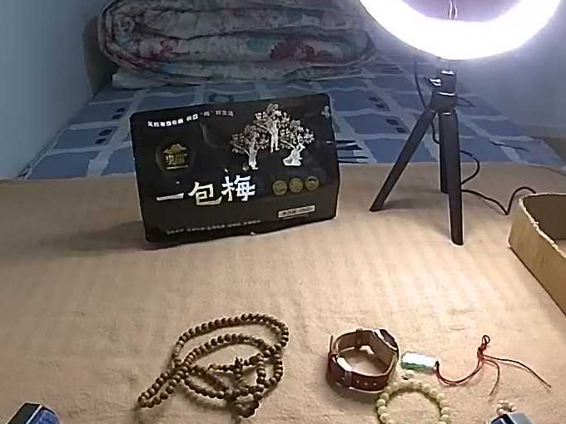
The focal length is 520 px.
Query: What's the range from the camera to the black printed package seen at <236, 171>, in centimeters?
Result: About 57.6 centimeters.
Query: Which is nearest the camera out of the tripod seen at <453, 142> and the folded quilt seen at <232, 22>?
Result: The tripod.
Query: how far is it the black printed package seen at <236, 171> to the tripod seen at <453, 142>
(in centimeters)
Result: About 26.0 centimeters.
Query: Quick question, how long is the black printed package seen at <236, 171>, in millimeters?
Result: About 237 millimeters.
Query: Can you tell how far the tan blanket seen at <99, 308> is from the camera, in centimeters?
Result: About 48.8 centimeters.
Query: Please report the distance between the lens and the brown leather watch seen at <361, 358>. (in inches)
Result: About 17.0 inches.
